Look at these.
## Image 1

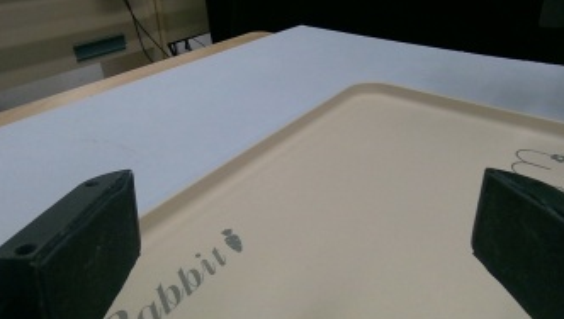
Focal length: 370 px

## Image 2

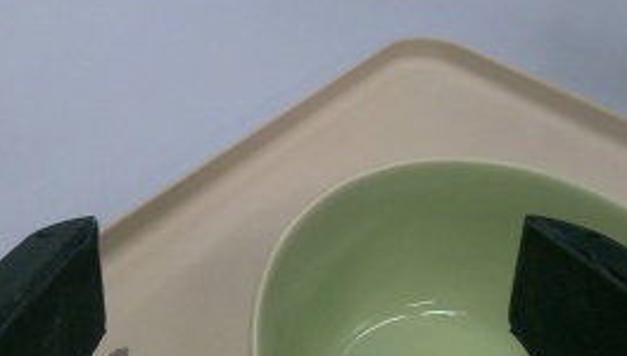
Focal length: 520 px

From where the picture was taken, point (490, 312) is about 17.8 cm away.
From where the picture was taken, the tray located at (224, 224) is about 21.2 cm away.
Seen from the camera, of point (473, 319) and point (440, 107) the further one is point (440, 107).
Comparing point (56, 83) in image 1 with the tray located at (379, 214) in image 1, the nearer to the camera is the tray located at (379, 214) in image 1.
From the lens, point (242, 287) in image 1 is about 18.3 cm away.
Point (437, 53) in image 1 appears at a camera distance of 50.8 cm.
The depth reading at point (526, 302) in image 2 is 9.9 cm.
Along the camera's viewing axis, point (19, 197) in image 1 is 24.5 cm out.
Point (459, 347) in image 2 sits 18.0 cm from the camera.
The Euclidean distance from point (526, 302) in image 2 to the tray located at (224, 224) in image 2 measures 13.6 cm.
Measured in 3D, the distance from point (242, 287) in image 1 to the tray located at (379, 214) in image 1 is 9.8 cm.
